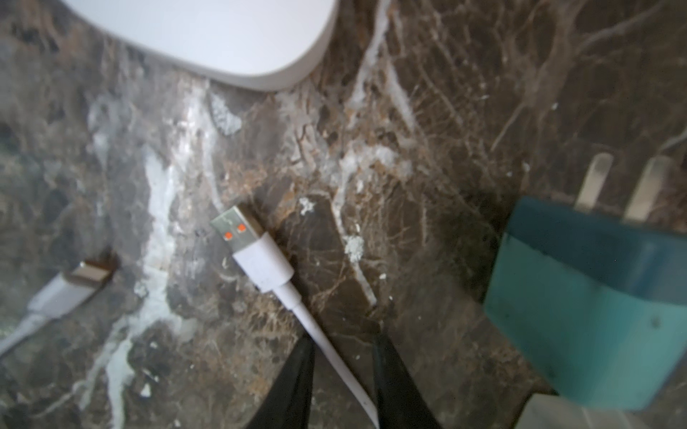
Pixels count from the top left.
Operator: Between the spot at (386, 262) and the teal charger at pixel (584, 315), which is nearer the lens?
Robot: the teal charger at pixel (584, 315)
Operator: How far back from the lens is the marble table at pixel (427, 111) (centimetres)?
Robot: 7.9 cm
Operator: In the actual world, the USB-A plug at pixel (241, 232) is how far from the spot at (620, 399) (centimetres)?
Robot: 11.3 cm
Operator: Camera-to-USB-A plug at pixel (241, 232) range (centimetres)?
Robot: 7.8 cm
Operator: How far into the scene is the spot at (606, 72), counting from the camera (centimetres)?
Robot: 8.1 cm
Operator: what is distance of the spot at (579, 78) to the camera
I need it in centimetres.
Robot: 8.1 cm
